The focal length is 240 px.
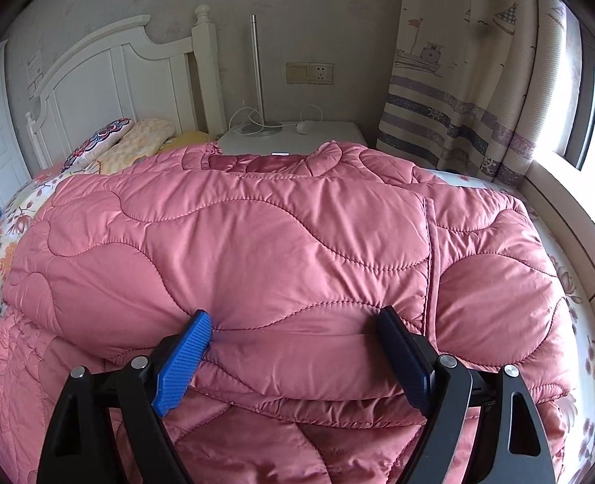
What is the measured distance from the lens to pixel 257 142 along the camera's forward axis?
74.1 cm

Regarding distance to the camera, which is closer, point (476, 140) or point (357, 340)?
point (357, 340)

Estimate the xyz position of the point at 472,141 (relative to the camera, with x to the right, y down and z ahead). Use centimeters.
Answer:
(38.0, -22.3, 39.4)

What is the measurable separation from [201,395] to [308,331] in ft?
0.202

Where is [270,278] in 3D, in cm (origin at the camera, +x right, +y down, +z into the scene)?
(-1.2, 1.6, 10.5)

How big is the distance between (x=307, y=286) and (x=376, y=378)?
0.048m

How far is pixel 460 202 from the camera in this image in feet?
0.506

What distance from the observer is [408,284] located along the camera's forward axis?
0.103m

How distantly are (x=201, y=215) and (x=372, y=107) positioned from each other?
3.076ft

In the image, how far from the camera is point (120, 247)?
0.119 m

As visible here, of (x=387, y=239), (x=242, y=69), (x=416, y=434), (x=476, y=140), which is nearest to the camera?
(x=416, y=434)

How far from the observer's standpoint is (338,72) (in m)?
0.751

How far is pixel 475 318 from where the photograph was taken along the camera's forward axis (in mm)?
92

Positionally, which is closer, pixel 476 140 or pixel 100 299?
pixel 100 299

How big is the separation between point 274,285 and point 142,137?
3.128 ft

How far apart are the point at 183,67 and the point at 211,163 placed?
2.642 feet

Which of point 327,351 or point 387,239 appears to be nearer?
point 327,351

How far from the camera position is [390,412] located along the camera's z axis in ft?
0.248

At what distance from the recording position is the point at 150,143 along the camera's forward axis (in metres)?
0.735

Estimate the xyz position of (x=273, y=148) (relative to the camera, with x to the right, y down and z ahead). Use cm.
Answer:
(-7.2, -28.6, 70.1)

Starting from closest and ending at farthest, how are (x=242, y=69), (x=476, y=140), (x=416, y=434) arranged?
(x=416, y=434), (x=476, y=140), (x=242, y=69)

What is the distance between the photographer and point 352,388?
77mm
